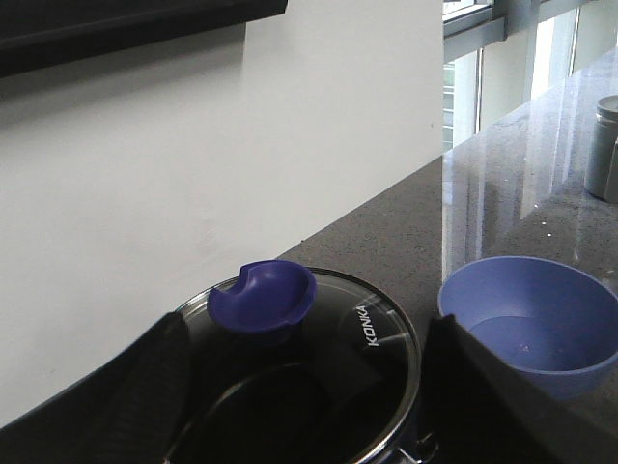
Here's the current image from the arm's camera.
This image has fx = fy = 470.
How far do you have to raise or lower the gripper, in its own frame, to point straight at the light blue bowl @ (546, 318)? 18.0 centimetres down
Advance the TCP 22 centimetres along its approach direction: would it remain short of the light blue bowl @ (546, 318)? yep
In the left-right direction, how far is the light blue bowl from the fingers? 22.7 centimetres right
